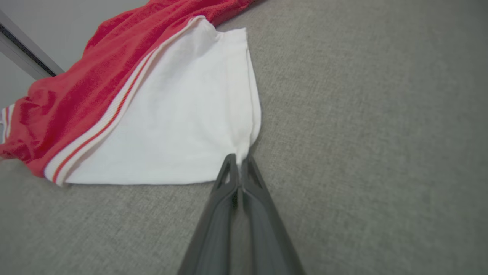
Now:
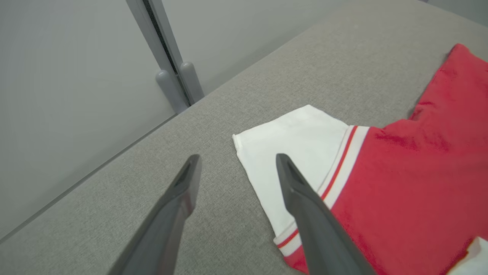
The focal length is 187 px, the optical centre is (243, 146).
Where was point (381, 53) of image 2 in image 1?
out of view
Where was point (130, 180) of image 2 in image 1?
out of view
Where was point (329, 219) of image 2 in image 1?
on the gripper
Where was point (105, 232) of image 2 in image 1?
out of view
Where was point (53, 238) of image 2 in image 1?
out of view
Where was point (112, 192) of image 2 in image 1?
out of view
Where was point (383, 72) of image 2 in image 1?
out of view
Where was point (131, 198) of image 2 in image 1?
out of view
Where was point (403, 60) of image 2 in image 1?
out of view
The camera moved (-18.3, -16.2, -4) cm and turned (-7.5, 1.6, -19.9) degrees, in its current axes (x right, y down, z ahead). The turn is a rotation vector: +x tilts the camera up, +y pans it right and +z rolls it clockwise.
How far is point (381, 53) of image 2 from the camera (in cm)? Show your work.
In image 1: out of view, so can't triangulate
Depth by eye ≈ 28.1 cm
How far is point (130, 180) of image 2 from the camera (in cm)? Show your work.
In image 1: out of view, so can't triangulate
Depth by eye ≈ 21.7 cm
